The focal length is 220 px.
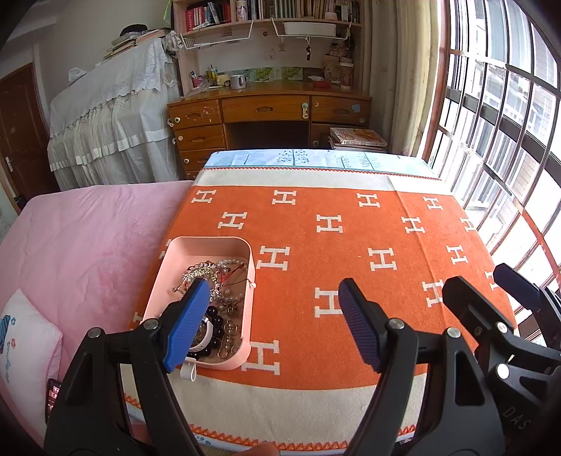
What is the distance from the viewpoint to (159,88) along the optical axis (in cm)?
104.2

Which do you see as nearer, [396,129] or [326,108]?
[396,129]

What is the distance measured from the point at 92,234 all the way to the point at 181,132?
86.4cm

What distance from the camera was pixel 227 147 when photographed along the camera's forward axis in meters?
1.263

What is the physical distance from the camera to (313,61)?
1260 millimetres

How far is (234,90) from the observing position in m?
1.111

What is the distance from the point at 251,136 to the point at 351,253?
1.215m

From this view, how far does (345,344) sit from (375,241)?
7.28 inches

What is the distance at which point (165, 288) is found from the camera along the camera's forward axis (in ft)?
0.884

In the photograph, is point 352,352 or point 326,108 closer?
point 352,352

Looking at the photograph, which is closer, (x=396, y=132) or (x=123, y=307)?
(x=123, y=307)

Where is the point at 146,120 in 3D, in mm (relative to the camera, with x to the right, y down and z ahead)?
(-795, -614, 1049)

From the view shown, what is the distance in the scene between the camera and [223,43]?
43.84 inches

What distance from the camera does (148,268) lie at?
1.546 feet

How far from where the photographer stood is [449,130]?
0.665 m

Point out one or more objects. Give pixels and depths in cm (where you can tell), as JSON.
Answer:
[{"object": "jewelry", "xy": [214, 298]}, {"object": "pink box", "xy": [207, 241], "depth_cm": 30.8}, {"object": "orange blanket", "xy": [351, 224], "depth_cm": 37.2}]

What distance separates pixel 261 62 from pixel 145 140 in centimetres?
101.0

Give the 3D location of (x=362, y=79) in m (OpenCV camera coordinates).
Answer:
(0.548, -0.881, 1.061)
